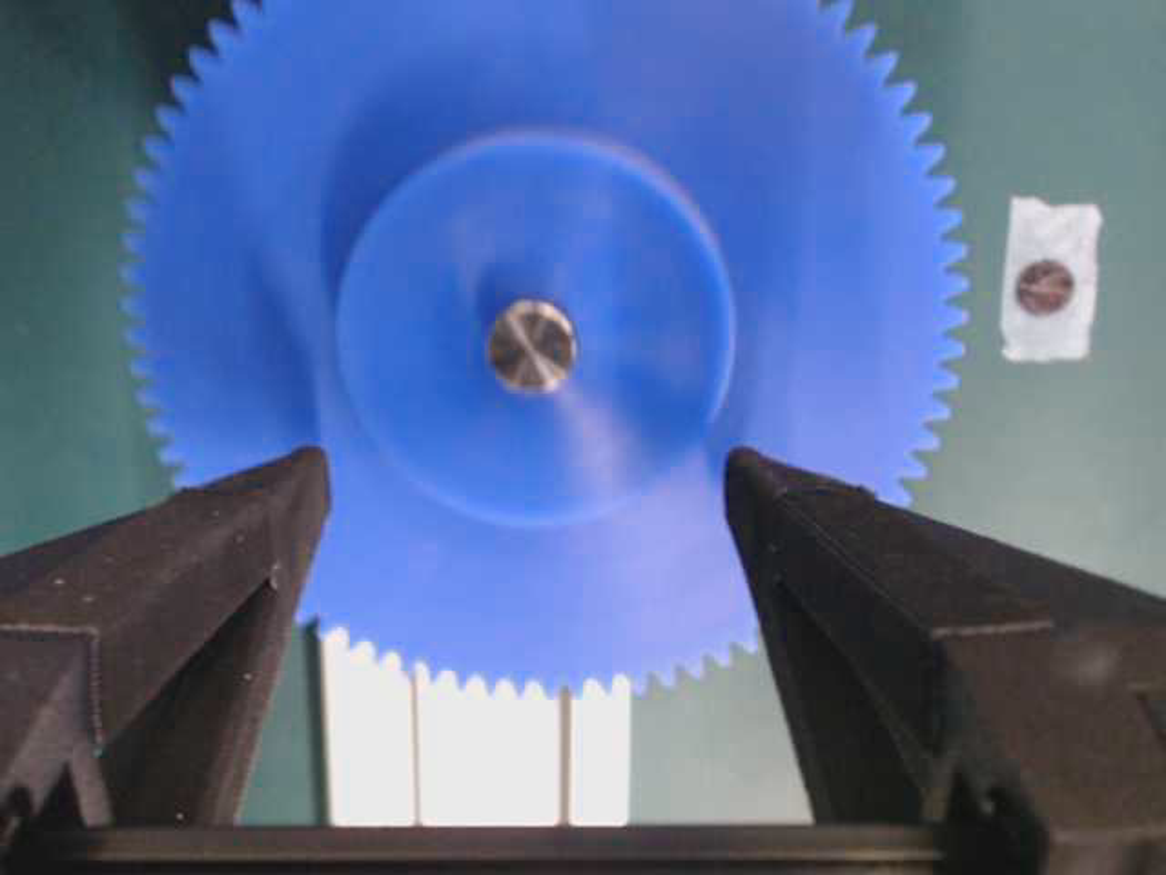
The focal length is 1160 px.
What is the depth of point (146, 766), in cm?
12.7
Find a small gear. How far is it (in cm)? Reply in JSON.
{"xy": [538, 329], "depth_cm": 15.3}
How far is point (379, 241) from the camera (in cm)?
16.7
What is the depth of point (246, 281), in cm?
17.4
